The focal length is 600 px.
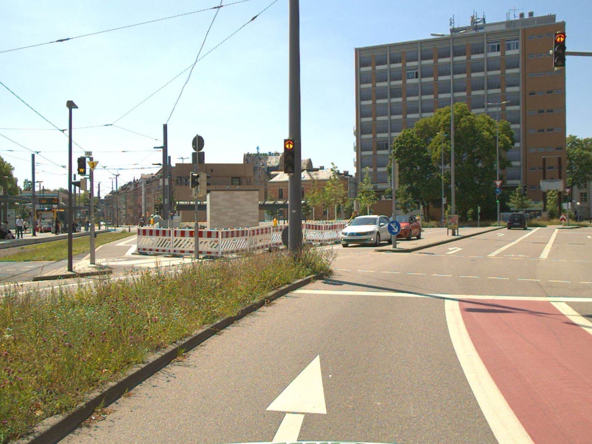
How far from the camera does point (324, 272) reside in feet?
49.0

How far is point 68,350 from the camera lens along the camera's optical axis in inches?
209

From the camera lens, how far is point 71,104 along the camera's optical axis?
672 inches

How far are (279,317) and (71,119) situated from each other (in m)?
10.9

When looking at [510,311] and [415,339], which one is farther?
[510,311]

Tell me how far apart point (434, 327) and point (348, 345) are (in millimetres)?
1879

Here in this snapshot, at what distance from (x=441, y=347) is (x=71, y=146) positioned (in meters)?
13.3

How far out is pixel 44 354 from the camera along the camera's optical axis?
5035 mm

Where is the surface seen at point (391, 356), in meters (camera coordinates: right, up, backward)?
(1.06, -1.42, -6.71)

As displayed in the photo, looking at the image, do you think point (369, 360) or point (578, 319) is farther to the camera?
point (578, 319)

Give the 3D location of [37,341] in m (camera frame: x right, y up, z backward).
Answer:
(-2.28, -1.01, -5.30)

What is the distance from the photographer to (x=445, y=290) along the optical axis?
1253 cm

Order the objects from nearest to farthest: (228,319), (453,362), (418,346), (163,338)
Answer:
(163,338), (453,362), (418,346), (228,319)

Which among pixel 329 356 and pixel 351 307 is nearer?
pixel 329 356

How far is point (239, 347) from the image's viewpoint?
23.3 ft

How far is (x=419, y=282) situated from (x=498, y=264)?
6161 mm

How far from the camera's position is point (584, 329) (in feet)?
28.1

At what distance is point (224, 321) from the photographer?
27.0 ft

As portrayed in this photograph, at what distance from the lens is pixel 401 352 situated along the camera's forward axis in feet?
22.6

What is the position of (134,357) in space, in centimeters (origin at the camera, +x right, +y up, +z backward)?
(-153, -122, -568)

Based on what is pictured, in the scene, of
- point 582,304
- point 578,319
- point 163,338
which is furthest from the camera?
point 582,304

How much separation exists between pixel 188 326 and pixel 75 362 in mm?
1860

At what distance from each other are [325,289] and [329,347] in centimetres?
536
